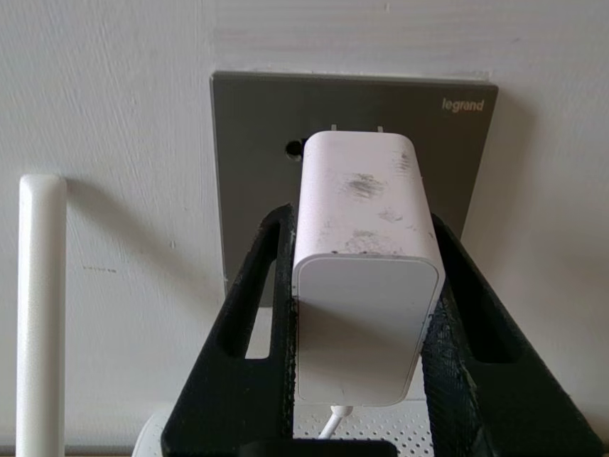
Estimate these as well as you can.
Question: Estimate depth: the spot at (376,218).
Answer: 100 millimetres

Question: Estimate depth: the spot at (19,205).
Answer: 168 millimetres

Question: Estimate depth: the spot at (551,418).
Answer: 69 millimetres

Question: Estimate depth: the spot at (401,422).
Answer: 222 millimetres

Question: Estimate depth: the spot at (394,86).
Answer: 140 millimetres

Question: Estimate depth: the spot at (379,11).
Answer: 139 millimetres

